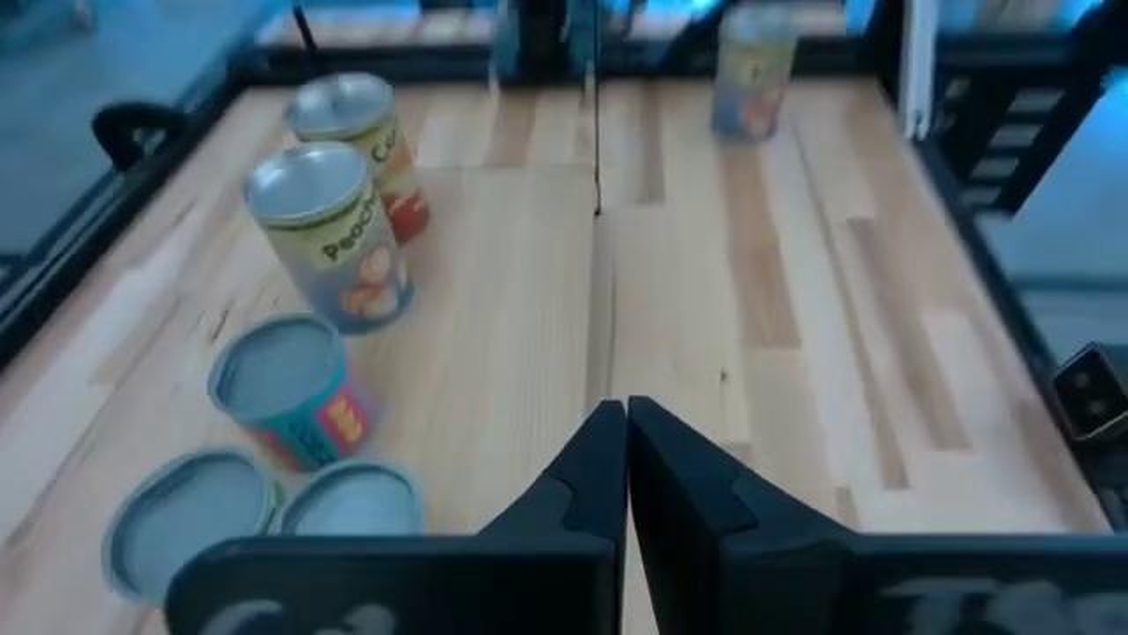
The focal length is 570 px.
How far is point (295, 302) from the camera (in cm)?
44.8
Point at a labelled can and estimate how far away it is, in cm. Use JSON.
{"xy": [342, 106], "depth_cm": 35.6}
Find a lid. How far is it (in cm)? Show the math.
Location: (304, 184)
Edges: (249, 204), (364, 160)
Size in pixels = √((364 - 249)² + (204 - 160)²) = 123 px
Actual size ≈ 6.4 cm
Distance = focal length × actual size / size in pixels = 570 × 6.4 / 123 = 29.7 cm
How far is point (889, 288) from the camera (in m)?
0.426
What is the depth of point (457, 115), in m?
0.611
